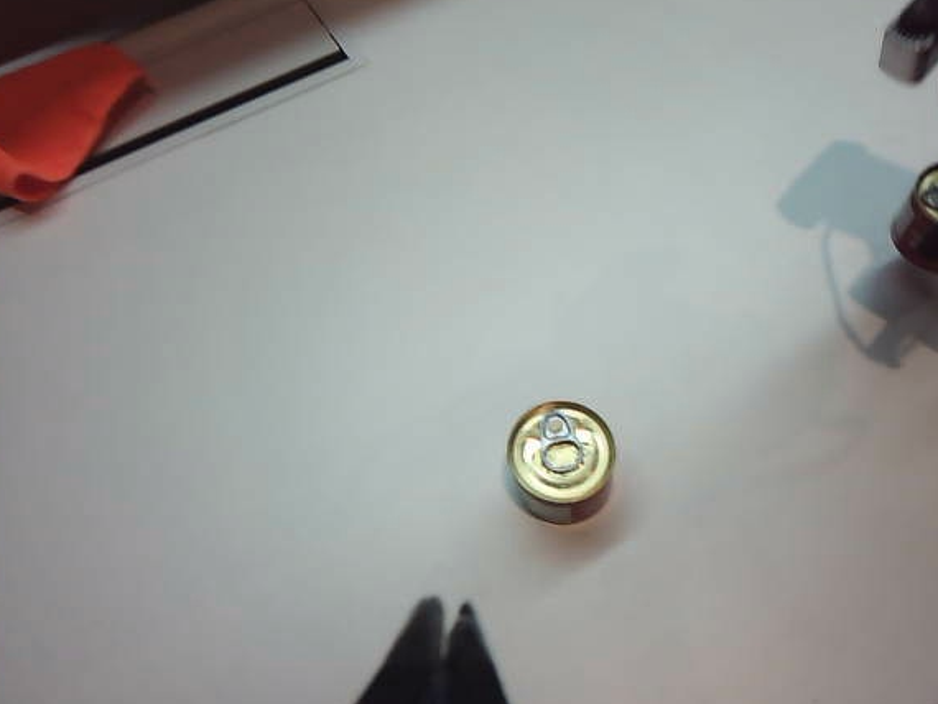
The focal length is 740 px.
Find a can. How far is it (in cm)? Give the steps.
Position in the image: (561, 444)
Opposite edges: (507, 462), (614, 462)
Size in pixels = 614 - 507 = 107 px
Physical size ≈ 4.9 cm
Depth = focal length · physical size / size in pixels = 740 · 4.9 / 107 = 33.9 cm
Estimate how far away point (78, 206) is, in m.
0.54
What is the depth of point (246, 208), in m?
0.53
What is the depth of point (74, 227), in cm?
53.0
